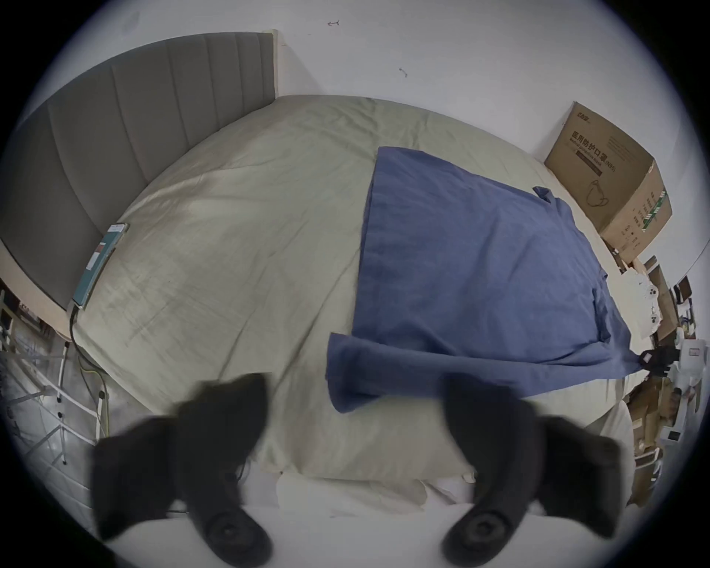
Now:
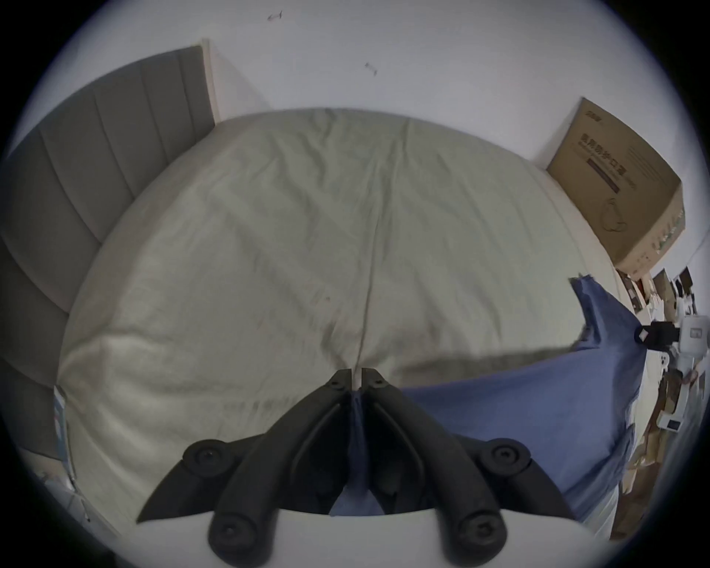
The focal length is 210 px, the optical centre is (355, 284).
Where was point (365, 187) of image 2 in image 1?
[403, 135]
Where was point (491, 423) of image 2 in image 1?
[487, 227]
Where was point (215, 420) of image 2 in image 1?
[323, 193]
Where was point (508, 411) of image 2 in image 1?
[497, 229]
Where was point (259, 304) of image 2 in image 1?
[352, 159]
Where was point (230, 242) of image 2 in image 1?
[327, 141]
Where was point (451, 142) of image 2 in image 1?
[459, 128]
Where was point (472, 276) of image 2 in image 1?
[465, 175]
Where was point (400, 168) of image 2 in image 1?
[423, 132]
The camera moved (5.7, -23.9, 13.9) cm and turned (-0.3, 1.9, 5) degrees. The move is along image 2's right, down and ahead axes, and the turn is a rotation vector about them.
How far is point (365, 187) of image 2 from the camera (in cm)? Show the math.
Match in image 1: (403, 135)
Lens distortion: too large to triangulate
Estimated depth ~ 29.5 cm
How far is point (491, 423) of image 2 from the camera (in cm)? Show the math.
Match in image 1: (487, 227)
Lens distortion: too large to triangulate
Estimated depth ~ 14.5 cm
